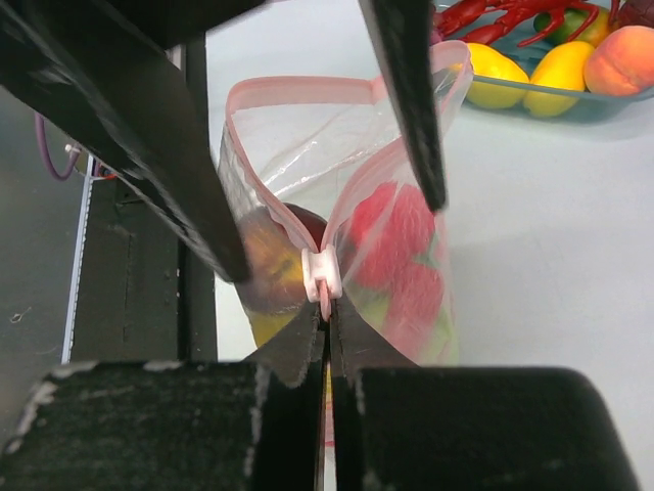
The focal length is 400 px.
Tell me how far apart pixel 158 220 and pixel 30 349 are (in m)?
0.198

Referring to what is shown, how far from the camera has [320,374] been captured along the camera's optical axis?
0.251ft

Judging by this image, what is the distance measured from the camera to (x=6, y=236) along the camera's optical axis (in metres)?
0.499

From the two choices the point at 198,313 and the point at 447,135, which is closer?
the point at 198,313

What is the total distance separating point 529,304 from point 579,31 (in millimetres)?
368

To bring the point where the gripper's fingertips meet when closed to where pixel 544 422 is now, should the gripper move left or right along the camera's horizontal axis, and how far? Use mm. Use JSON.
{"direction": "right", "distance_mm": 18}

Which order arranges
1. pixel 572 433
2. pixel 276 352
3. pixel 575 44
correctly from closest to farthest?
pixel 572 433 < pixel 276 352 < pixel 575 44

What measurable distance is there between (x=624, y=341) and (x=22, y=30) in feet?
1.663

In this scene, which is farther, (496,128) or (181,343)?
(496,128)

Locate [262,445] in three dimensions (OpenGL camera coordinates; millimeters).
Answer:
(-6, -19, -36)

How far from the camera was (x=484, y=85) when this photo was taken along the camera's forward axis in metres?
0.485

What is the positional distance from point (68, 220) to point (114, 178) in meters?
0.078

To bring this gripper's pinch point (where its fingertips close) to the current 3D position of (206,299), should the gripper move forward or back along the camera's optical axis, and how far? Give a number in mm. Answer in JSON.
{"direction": "forward", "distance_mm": 304}

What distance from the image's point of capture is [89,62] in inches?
3.53

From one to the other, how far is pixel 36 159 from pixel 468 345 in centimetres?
61.5

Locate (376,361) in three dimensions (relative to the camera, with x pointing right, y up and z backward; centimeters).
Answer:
(0.9, -2.4, -7.9)

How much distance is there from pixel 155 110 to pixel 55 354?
436mm

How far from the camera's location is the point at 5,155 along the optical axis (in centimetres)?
55.6

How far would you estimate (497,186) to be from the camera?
48.7 cm

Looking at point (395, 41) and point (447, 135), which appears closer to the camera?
point (395, 41)

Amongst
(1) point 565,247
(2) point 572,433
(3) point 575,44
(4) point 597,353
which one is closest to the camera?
(2) point 572,433

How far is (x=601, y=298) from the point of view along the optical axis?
1.380ft

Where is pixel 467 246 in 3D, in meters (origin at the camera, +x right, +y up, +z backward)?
(0.158, -0.006, -0.457)

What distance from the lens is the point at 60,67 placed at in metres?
0.085

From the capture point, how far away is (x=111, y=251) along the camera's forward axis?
1.571ft

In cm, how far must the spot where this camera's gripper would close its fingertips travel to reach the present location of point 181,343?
33.8

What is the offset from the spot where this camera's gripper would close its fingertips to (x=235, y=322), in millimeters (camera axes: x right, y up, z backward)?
(-104, -74, -290)
